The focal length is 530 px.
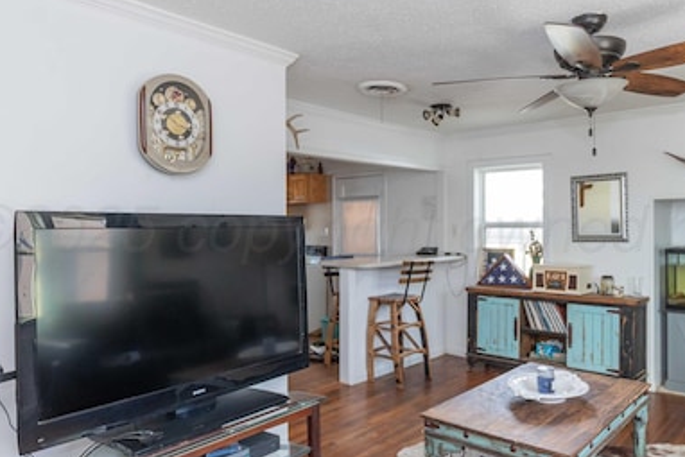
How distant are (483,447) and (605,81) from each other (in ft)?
5.62

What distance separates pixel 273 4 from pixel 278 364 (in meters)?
1.67

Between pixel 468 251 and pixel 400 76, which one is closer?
pixel 400 76

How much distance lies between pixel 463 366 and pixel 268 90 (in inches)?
135

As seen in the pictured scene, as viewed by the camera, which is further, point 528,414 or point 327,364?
point 327,364

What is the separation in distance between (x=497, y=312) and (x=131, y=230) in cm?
365

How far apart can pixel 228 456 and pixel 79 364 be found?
0.75 metres

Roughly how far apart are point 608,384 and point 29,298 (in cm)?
282

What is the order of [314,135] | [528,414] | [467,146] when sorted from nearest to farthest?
[528,414], [314,135], [467,146]

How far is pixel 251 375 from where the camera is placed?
2541 mm

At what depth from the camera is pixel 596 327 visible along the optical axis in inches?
166

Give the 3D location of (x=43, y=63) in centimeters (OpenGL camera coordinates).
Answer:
(-114, 64, -230)

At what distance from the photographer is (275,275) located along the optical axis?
8.72ft

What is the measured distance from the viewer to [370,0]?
2347 millimetres

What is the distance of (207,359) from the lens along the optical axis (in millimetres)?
2400

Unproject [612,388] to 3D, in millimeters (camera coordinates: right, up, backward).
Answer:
(1536, -910, -2824)

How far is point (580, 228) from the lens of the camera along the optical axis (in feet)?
15.3

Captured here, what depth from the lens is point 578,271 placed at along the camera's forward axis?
14.8 feet

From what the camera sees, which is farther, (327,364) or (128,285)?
(327,364)

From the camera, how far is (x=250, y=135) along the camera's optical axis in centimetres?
296

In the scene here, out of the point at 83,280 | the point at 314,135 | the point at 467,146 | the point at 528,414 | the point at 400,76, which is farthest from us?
the point at 467,146

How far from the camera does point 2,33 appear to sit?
2.20 m

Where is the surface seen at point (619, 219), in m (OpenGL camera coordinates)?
(2.43, 0.08, -4.37)
